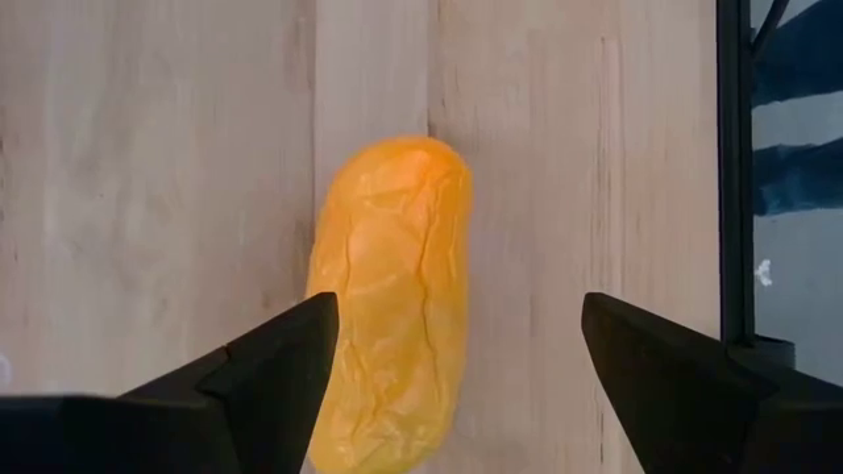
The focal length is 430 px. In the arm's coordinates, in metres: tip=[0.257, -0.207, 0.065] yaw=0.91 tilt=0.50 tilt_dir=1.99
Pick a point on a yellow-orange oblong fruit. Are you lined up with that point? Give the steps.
Yellow-orange oblong fruit: pixel (387, 258)
Going straight down, the gripper lands at: (441, 310)
Error right in the image ≈ -0.016 m
Error up in the image ≈ 0.016 m
Image right, in the arm's axes = (cos(yaw), sin(yaw)) = (cos(0.91), sin(0.91)) = (0.614, 0.790)
Image up, in the arm's axes = (-sin(yaw), cos(yaw)) = (-0.790, 0.614)
Move = error right * image right + error up * image up = -0.016 * (0.614, 0.790) + 0.016 * (-0.790, 0.614) = (-0.022, -0.003) m
Target = tip + move = (0.257, -0.207) + (-0.022, -0.003) = (0.235, -0.210) m
Distance to move = sqrt((-0.022)^2 + (-0.003)^2) = 0.022 m
Lined up (within 0.02 m)? 0.022 >= 0.02, so no
